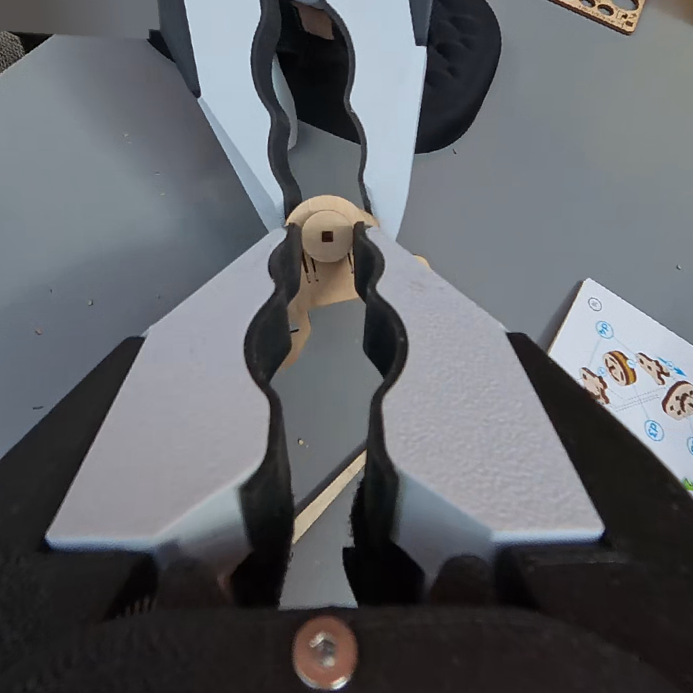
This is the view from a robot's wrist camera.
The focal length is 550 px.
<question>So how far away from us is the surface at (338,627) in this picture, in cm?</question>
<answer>6 centimetres.</answer>
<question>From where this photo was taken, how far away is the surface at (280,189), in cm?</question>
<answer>17 centimetres.</answer>
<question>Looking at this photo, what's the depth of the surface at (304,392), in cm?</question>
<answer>21 centimetres.</answer>
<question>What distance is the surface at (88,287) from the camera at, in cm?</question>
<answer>21 centimetres.</answer>
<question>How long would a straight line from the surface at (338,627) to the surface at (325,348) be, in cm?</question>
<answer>16 centimetres.</answer>
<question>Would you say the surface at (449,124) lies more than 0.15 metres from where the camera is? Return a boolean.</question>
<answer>True</answer>
